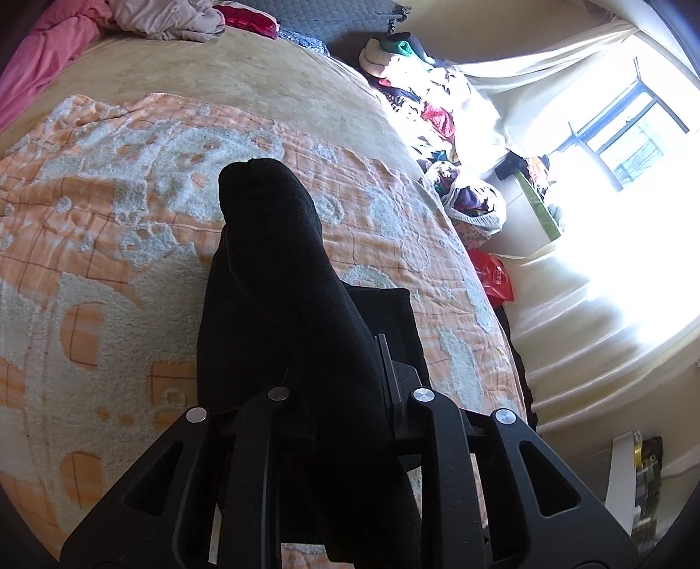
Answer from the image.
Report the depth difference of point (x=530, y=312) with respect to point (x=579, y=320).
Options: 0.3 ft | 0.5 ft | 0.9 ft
0.9 ft
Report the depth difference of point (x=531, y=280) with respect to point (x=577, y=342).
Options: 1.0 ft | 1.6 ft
1.0 ft
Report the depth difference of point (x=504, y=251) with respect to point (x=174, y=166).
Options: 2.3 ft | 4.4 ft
4.4 ft
